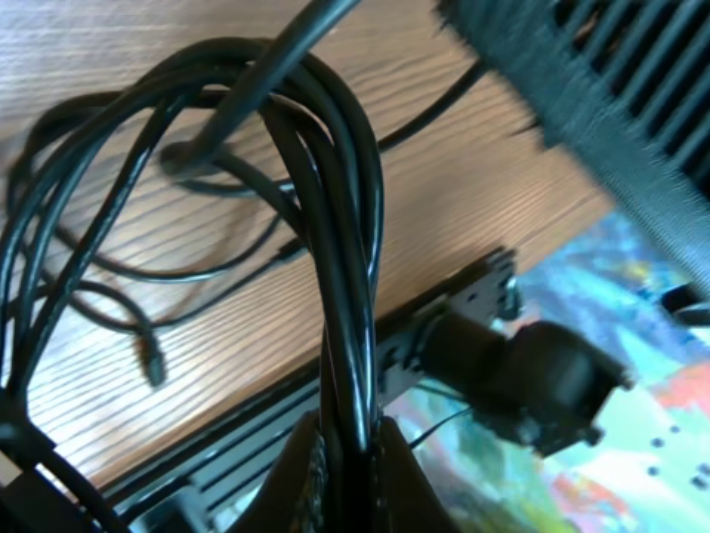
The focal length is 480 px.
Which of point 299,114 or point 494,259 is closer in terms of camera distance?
point 299,114

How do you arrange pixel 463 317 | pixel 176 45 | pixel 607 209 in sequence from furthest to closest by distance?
pixel 607 209
pixel 463 317
pixel 176 45

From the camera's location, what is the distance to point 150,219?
0.829 ft

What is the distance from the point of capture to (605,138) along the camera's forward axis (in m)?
0.08

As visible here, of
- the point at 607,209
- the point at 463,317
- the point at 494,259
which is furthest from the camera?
the point at 607,209

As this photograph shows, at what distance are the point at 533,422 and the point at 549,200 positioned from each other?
0.33 metres

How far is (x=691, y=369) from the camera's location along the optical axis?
32.68 inches

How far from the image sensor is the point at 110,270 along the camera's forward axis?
0.810 ft

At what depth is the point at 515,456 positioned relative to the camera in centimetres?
125.4

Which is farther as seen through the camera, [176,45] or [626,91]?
[176,45]

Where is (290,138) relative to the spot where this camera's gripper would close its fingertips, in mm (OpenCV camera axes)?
(-12, -59, 1)

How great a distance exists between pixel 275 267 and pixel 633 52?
264 millimetres

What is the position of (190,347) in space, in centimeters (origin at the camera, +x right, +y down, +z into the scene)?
(-10.1, 4.9, 29.4)

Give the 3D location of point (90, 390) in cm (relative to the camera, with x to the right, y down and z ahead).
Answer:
(-14.3, 6.7, 25.9)

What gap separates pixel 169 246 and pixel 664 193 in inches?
9.41

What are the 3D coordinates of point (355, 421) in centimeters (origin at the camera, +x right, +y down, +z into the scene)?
(0.0, 2.7, 8.3)

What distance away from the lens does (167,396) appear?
29.4 centimetres

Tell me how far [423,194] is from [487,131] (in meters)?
0.10

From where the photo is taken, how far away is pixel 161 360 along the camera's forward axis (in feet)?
0.93

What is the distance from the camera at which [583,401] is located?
31.9 centimetres

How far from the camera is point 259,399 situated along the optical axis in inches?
13.40

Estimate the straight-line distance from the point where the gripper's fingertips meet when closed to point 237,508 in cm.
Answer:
29.1

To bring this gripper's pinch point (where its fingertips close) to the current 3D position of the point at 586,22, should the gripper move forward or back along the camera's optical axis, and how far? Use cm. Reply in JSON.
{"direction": "back", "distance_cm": 1.8}

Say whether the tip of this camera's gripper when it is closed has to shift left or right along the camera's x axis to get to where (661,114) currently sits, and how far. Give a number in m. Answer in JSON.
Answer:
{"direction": "right", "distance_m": 0.052}

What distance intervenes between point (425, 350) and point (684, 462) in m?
0.19

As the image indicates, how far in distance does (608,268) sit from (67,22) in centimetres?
90.6

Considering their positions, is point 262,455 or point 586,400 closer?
point 586,400
